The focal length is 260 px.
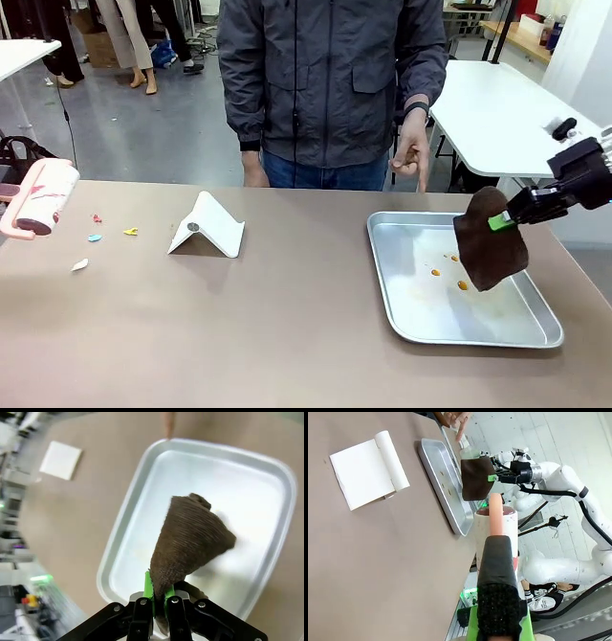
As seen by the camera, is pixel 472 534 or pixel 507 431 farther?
pixel 507 431

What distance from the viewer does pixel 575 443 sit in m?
3.351

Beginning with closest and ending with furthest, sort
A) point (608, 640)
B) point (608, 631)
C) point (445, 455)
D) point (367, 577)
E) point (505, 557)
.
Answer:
point (505, 557) < point (367, 577) < point (608, 631) < point (445, 455) < point (608, 640)

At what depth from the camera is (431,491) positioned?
79.8cm

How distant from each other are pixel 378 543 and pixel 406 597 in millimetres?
114

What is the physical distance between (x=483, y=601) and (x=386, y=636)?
0.320 meters

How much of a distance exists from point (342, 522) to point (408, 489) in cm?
28.5

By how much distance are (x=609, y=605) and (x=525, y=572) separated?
3214 millimetres

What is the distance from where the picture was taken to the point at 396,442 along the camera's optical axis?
66.7 centimetres

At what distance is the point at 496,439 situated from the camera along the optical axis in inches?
142.35

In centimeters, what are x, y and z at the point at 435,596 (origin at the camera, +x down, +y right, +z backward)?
(16.0, -5.8, -58.2)

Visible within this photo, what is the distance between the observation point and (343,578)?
0.341 m

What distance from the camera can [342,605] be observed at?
0.319 metres

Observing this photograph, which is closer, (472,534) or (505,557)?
(505,557)

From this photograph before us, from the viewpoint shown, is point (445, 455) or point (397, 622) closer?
point (397, 622)

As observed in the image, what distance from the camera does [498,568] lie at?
0.130m

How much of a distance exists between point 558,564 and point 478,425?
10.083 ft

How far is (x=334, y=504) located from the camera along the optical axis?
0.371 meters

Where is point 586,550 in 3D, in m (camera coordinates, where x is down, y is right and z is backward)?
(0.365, 1.975, -3.708)

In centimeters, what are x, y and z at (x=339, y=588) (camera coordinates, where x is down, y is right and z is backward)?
(8.3, -16.8, -32.6)

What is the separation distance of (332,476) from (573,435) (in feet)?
12.041

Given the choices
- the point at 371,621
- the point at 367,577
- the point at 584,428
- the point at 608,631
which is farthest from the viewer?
the point at 584,428

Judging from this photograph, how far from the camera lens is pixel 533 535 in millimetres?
3799
